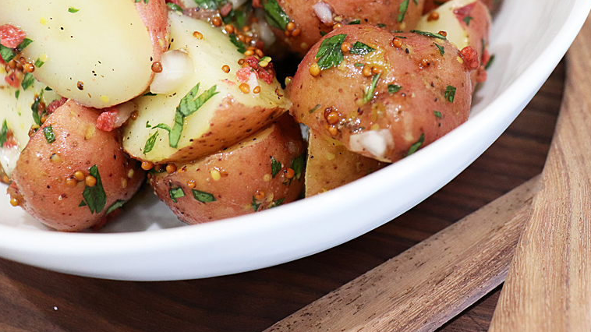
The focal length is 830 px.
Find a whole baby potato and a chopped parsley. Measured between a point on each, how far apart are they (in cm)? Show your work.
Whole baby potato: pixel (382, 90), depth ≈ 21.7 cm
Chopped parsley: pixel (93, 193), depth ≈ 22.9 cm
Gap in the image plane ≈ 8.4 cm
Depth gap = 22.9 − 21.7 = 1.2 cm
Total distance = √(gap in the image plane² + depth gap²) = √(8.4² + 1.2²) = 8.5 cm
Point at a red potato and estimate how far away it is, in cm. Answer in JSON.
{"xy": [83, 11], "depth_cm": 22.4}
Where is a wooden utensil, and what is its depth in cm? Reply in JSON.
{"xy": [581, 164], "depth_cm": 25.3}
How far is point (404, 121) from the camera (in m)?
0.212
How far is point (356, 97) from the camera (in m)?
0.219
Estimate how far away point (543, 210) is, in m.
0.239
